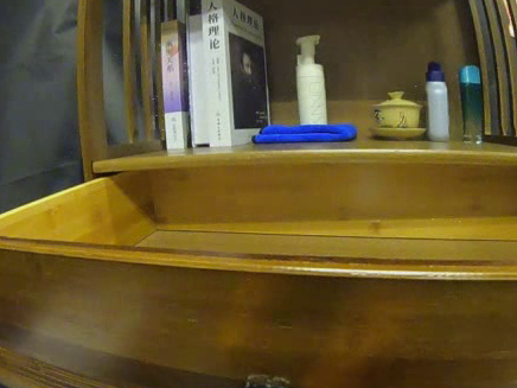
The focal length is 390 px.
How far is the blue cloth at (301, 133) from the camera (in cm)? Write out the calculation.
Real size ≈ 14.4 cm
Edges: (256, 135), (357, 131)
Size in the image = sqrt((357 - 256)^2 + (135 - 131)^2) = 101 px
Distance = focal length * real size / size in the image = 390 * 14.4 / 101 = 55.6 cm
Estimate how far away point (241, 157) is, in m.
0.357
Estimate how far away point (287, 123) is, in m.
0.662
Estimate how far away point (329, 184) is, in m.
0.427
